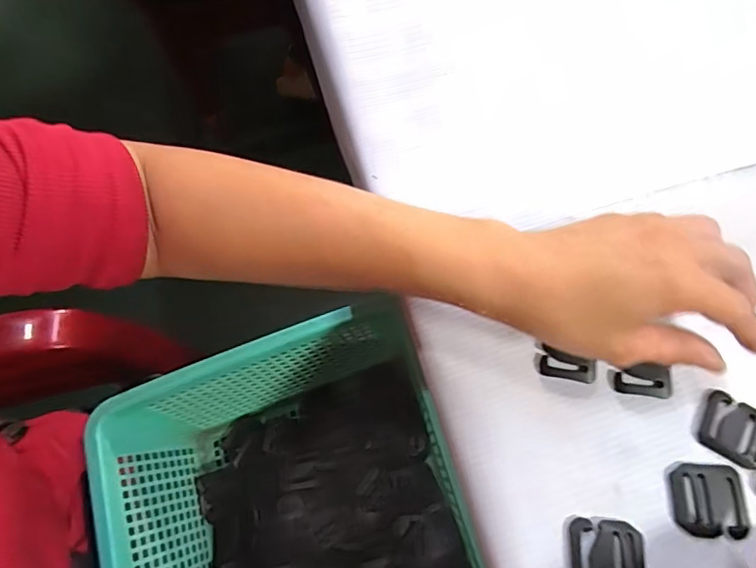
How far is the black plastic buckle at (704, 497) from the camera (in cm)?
24.4
